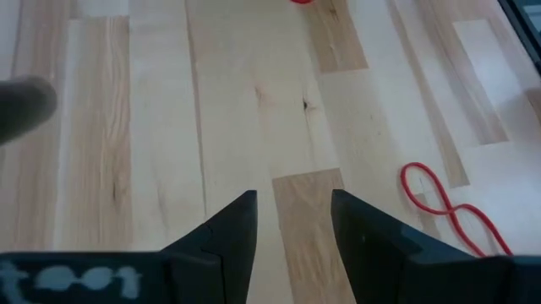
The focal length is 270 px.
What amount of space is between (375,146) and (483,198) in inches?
3.13

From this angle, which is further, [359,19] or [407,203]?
[359,19]

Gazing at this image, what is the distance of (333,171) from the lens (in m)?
0.183

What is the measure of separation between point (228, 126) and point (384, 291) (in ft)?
0.471

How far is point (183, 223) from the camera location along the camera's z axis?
6.51 inches

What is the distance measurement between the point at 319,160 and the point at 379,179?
0.042m

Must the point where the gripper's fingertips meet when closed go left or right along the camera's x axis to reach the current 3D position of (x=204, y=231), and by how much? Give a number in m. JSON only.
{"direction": "left", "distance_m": 0.027}

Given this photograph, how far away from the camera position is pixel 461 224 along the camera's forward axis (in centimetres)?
17.7

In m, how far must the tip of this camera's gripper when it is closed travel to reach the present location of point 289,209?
0.065

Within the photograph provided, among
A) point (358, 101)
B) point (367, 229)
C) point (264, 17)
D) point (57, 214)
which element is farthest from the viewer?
point (264, 17)

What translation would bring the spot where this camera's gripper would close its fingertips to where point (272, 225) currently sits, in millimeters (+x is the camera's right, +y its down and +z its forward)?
(-10, 24, 59)

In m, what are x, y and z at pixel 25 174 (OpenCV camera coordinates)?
(-0.153, 0.012, 0.168)

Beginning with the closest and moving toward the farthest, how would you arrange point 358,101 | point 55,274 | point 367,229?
point 55,274 < point 367,229 < point 358,101

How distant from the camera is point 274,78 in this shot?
20.3 centimetres

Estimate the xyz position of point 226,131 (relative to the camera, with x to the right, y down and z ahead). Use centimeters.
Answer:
(-3.1, -1.6, 18.7)

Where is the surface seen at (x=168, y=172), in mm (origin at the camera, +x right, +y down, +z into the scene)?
(-66, 11, 175)

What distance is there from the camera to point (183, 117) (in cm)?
18.8

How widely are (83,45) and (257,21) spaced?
132mm

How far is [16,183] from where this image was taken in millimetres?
166

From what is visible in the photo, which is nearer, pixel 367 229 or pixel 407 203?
pixel 367 229

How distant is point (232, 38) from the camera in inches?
8.37

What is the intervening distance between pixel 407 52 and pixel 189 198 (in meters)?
0.202

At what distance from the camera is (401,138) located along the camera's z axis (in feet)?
0.638

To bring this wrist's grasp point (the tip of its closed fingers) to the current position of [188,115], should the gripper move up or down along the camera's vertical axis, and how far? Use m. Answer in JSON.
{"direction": "up", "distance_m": 0.047}

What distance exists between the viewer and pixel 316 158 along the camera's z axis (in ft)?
0.607
